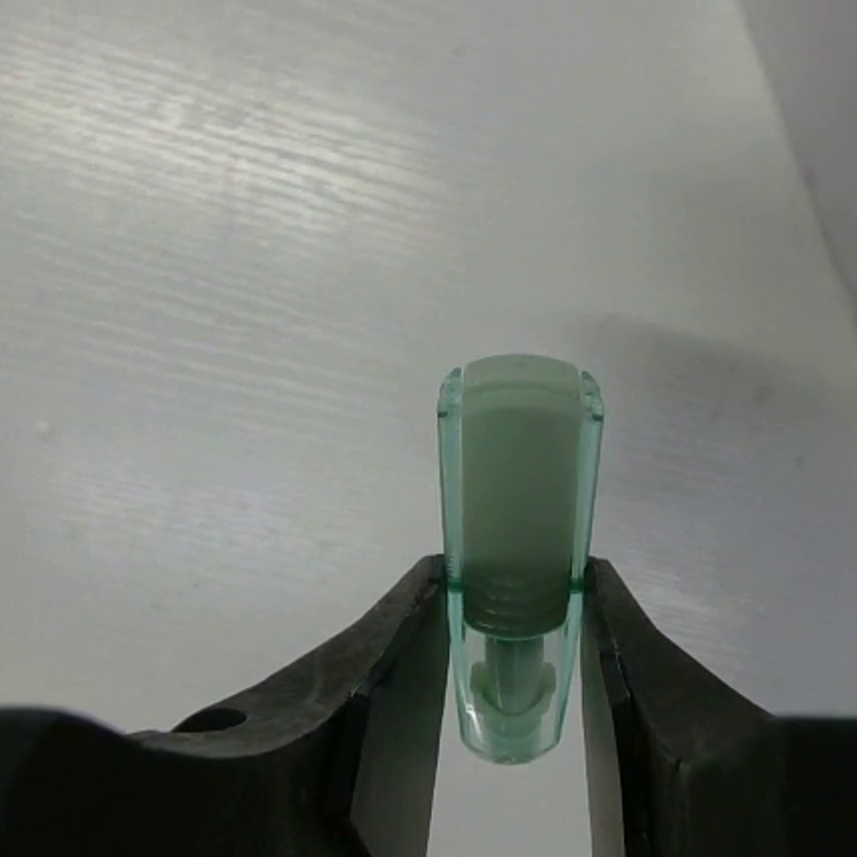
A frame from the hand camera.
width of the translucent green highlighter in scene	25 millimeters.
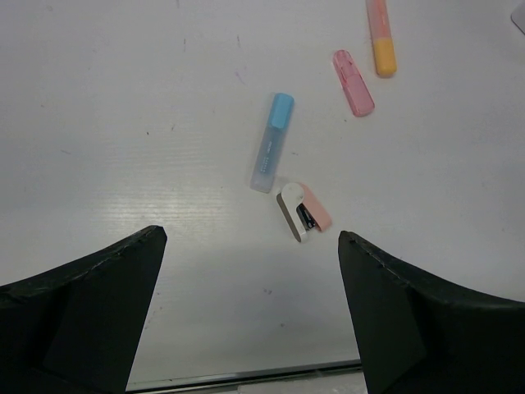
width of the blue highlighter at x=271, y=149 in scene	24 millimeters.
